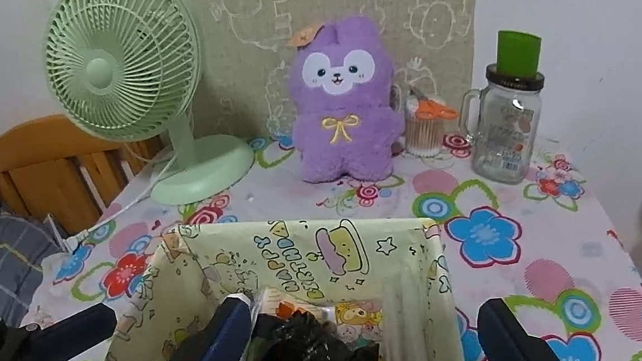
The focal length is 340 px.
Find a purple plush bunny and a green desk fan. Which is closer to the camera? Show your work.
Purple plush bunny: pixel (344, 109), depth ≈ 39.2 cm
Green desk fan: pixel (127, 81), depth ≈ 27.4 cm
Comparison: 27.4 < 39.2
Answer: green desk fan
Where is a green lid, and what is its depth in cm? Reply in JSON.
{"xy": [519, 54], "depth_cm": 32.1}
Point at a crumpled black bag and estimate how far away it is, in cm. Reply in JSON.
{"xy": [327, 360], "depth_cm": 18.3}
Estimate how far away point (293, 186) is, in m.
0.435
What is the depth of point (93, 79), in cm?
25.5
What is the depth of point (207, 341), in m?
0.086
